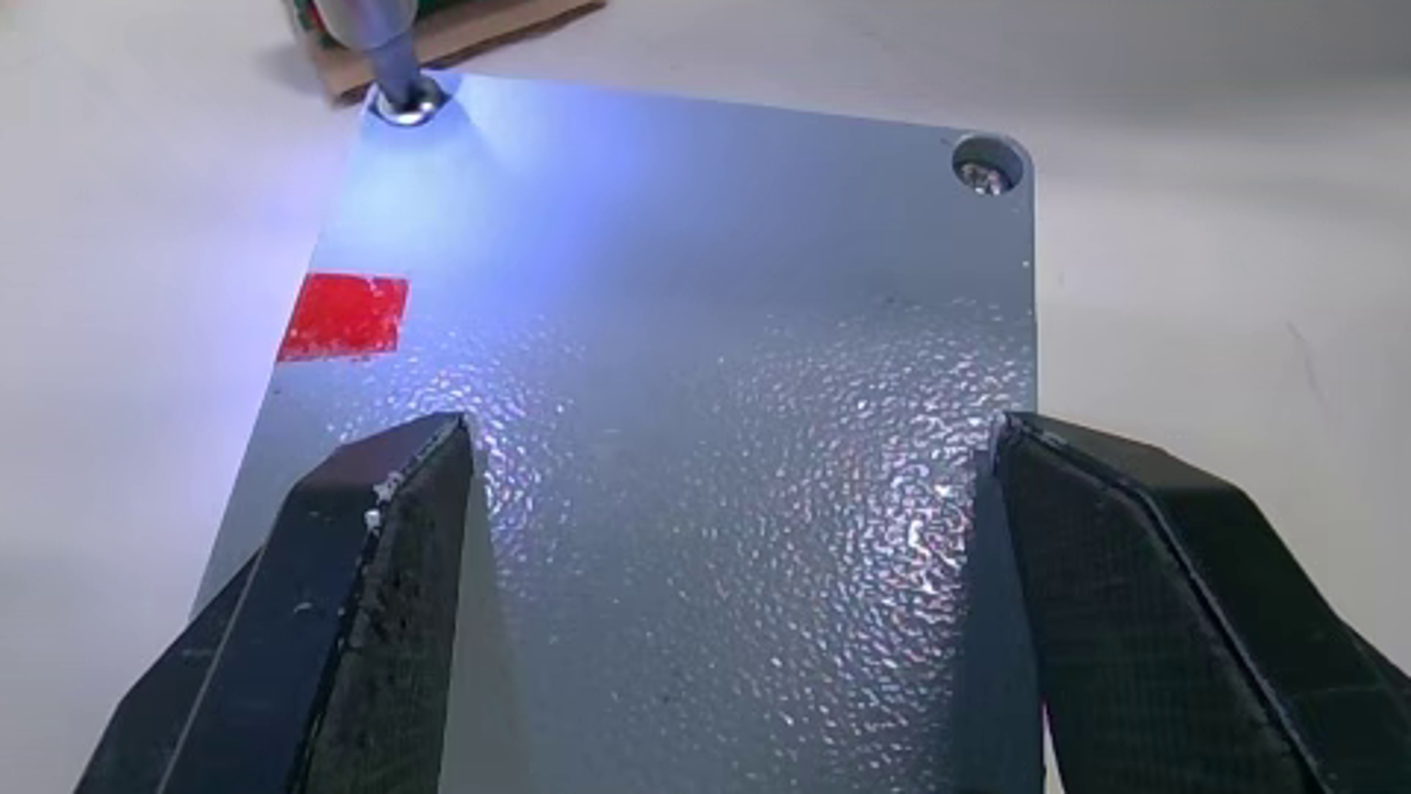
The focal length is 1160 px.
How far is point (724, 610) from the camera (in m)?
0.096
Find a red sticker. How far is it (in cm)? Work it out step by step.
Position in the image: (345, 316)
Endpoints: (292, 317), (401, 317)
Span in the image = 401 − 292 = 109 px
Real span ≈ 1.1 cm
Distance from the camera = focal length × real span / span in the image = 1160 × 1.1 / 109 = 11.7 cm
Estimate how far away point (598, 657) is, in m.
0.094
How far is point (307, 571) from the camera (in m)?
0.068
